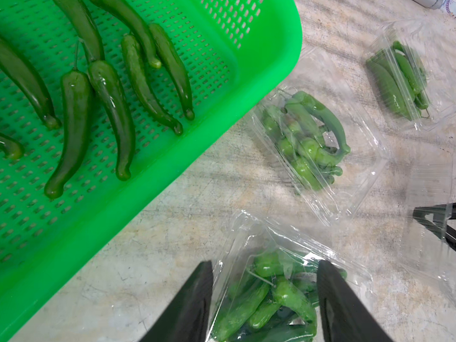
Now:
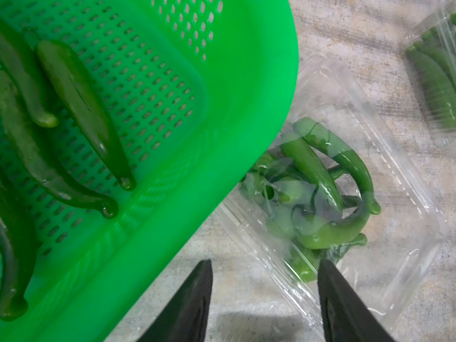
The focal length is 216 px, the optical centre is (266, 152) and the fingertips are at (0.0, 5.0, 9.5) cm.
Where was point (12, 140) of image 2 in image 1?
[132, 74]
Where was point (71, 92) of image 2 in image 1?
[168, 51]
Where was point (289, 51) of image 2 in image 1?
[297, 32]
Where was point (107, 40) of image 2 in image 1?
[179, 30]
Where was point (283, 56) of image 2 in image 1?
[294, 34]
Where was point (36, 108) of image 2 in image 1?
[151, 56]
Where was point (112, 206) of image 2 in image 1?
[180, 127]
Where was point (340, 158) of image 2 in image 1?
[326, 120]
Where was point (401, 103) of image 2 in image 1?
[363, 95]
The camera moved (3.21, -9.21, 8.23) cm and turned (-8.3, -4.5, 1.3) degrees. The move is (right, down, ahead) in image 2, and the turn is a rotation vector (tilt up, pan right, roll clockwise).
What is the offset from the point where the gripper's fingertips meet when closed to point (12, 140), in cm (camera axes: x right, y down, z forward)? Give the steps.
Same point in image 1: (132, 74)
Lens distortion: small
Without the rotation = (132, 74) rotated by (8.3, 4.5, -1.3) degrees = (145, 44)
Shift in x = 145 − 12 = 133 px
Pixels from centre = 145 − 266 = -121 px
Depth = (focal length × move right − pixels from centre × move ahead) / shift = (216 × 3.21 − (-121) × 8.23) / 133 = (693.36 − (-995.83)) / 133 = 1689.19 / 133 = 12.7 cm
Right of the camera ≈ -15.1 cm
Down from the camera ≈ -0.7 cm
Offset = (right, down, depth) − fingertips = (-15.1, -0.7, 12.7) − (0.0, 5.0, 9.5) = (-15.1, -5.7, 3.2) cm
Is that point where the fingertips would close? no
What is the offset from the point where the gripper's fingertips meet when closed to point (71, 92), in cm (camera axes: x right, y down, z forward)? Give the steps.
Same point in image 1: (168, 51)
Lens distortion: small
Without the rotation = (168, 51) rotated by (8.3, 4.5, -1.3) degrees = (178, 16)
Shift in x = 178 − 71 = 107 px
Pixels from centre = 178 − 266 = -88 px
Depth = (focal length × move right − pixels from centre × move ahead) / shift = (216 × 3.21 − (-88) × 8.23) / 107 = (693.36 − (-724.24)) / 107 = 1417.6 / 107 = 13.2 cm
Right of the camera ≈ -12.0 cm
Down from the camera ≈ -3.5 cm
Offset = (right, down, depth) − fingertips = (-12.0, -3.5, 13.2) − (0.0, 5.0, 9.5) = (-12.0, -8.5, 3.7) cm
Is that point where the fingertips would close? no
